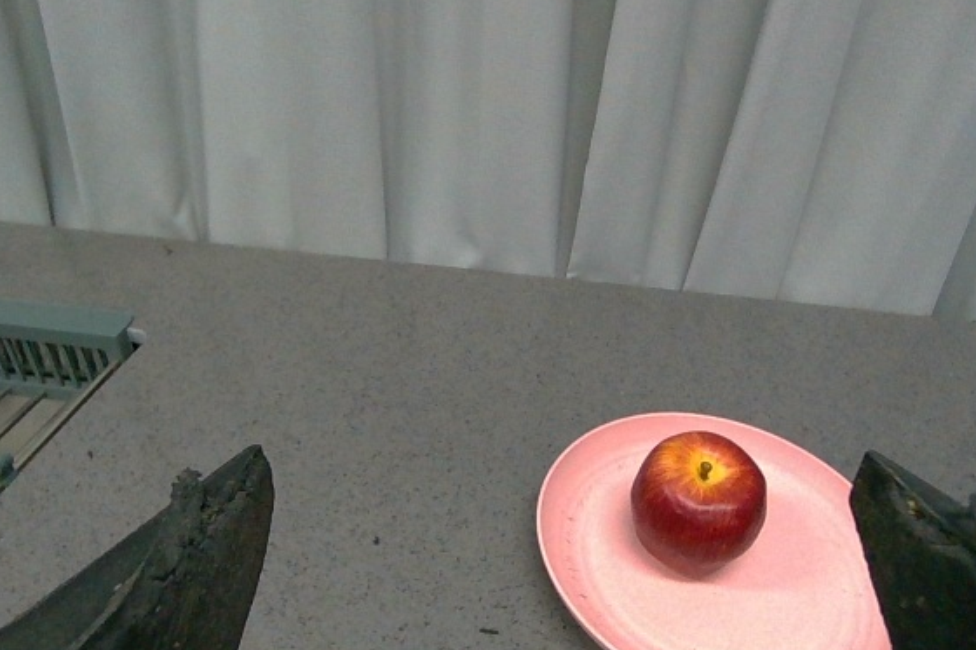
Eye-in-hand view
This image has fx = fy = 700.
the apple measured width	7.4 cm
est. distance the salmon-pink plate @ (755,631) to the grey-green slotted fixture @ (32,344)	65.4 cm
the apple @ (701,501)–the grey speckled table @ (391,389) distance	28.0 cm
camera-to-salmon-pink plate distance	39.9 cm
